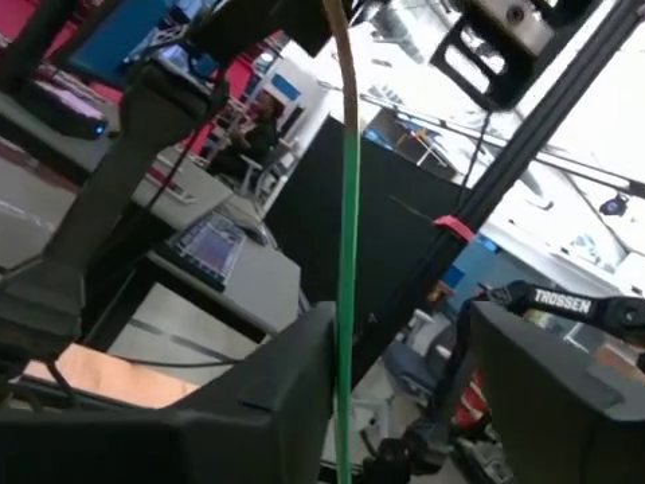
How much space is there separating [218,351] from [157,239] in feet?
5.58

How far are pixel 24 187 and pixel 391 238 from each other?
7.708 feet

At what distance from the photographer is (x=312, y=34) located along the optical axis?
263mm

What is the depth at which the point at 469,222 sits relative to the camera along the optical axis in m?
0.55

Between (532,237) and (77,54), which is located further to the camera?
(532,237)

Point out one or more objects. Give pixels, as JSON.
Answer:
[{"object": "green-handled utensil", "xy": [347, 256]}]

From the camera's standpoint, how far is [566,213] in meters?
4.28

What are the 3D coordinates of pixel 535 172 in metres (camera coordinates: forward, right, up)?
(4.339, 2.221, 0.724)

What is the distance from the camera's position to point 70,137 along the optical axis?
0.91 m

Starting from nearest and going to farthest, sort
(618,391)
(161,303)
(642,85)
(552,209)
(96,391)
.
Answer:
(618,391) < (96,391) < (161,303) < (642,85) < (552,209)

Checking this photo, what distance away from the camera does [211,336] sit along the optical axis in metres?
2.55

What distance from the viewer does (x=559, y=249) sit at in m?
4.32

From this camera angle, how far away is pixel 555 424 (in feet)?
0.21

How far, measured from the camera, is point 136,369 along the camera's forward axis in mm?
667

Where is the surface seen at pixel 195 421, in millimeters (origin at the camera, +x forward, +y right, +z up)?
(37, -10, -15)

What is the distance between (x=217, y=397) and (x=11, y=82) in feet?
3.45

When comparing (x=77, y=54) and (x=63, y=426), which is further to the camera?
(x=77, y=54)

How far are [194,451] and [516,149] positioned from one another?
0.57m
